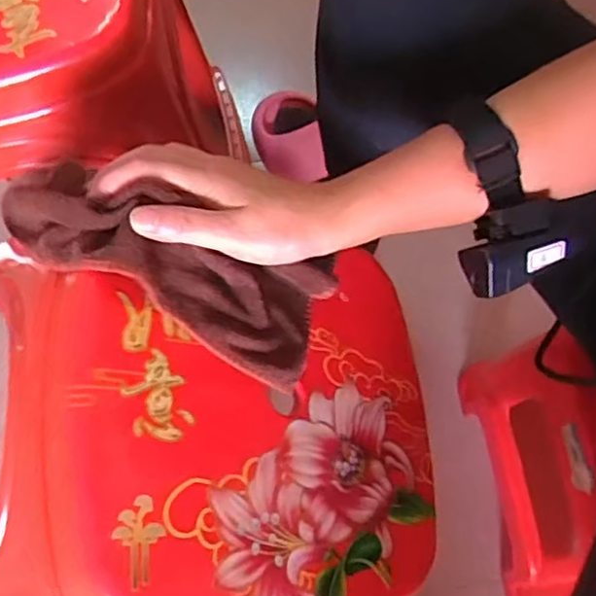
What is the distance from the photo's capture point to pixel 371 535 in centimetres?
40.8

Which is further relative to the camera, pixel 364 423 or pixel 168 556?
pixel 364 423

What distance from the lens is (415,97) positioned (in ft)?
1.56

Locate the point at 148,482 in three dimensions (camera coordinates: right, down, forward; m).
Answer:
(-0.074, 0.091, 0.328)

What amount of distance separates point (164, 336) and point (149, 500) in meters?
0.09

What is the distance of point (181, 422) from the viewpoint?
0.35m

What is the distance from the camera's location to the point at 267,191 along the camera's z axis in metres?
0.36

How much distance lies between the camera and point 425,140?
1.246ft

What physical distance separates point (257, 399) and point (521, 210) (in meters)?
0.18

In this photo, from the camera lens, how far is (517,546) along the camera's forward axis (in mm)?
702

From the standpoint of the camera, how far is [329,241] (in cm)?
36.9

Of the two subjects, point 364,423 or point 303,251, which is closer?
point 303,251

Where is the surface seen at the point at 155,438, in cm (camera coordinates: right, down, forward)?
(-7.3, 7.1, 33.8)

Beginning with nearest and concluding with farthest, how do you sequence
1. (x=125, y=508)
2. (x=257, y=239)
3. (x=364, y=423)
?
(x=125, y=508) < (x=257, y=239) < (x=364, y=423)

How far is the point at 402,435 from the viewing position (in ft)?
1.50

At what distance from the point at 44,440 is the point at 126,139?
34.4cm

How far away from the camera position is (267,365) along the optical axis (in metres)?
0.40

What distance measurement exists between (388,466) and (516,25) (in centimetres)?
31.0

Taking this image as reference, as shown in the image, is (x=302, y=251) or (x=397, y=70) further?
(x=397, y=70)

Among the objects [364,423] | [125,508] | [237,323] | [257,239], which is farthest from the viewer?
[364,423]

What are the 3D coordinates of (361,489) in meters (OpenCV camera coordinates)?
(0.040, 0.120, 0.416)

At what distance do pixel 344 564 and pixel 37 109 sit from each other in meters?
0.39

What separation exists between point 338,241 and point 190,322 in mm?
95
